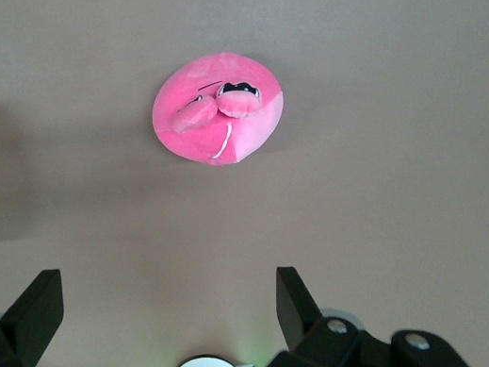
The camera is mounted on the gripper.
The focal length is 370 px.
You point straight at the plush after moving 1.8in right and 2.7in up.
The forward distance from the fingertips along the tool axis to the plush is 11.2in.
